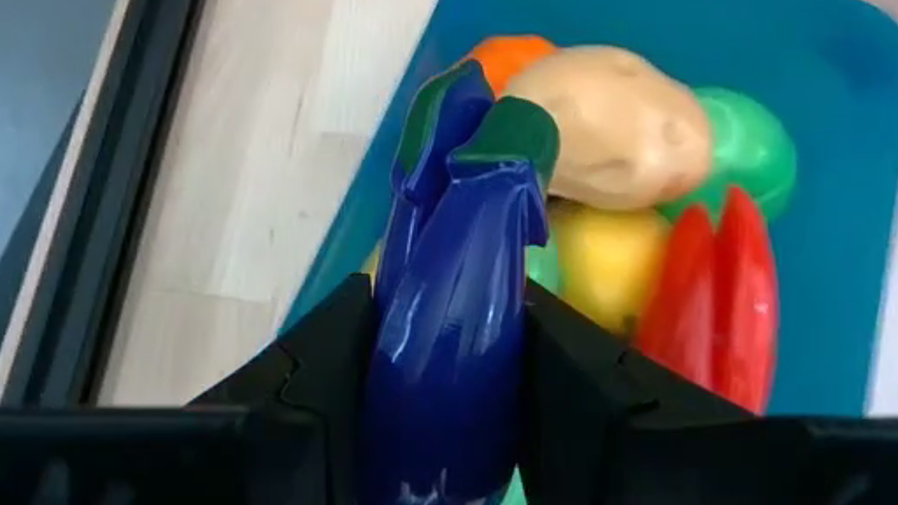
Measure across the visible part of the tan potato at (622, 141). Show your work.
Actual span ≈ 4.4 cm
Opposite edges: (582, 46), (650, 205)
Apparent span = √((650 − 582)² + (205 − 46)²) = 173 px
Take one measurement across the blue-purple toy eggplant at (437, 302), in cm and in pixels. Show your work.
Actual span ≈ 1.9 cm
Opposite edges: (391, 296), (521, 315)
Apparent span = √((521 − 391)² + (315 − 296)²) = 131 px
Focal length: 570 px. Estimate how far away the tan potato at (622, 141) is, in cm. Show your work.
Distance = focal length × actual span ÷ apparent span = 570 × 4.4 ÷ 173 = 14.5 cm
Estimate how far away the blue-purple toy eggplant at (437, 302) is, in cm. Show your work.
Distance = focal length × actual span ÷ apparent span = 570 × 1.9 ÷ 131 = 8.3 cm
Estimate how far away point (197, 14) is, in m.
0.220
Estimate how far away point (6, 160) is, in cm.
100.5
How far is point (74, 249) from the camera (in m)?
0.175
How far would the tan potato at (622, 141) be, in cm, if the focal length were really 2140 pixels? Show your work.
Distance = focal length × actual span ÷ apparent span = 2140 × 4.4 ÷ 173 = 54.4 cm
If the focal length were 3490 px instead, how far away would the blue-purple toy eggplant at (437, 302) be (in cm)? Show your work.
Distance = focal length × actual span ÷ apparent span = 3490 × 1.9 ÷ 131 = 50.6 cm
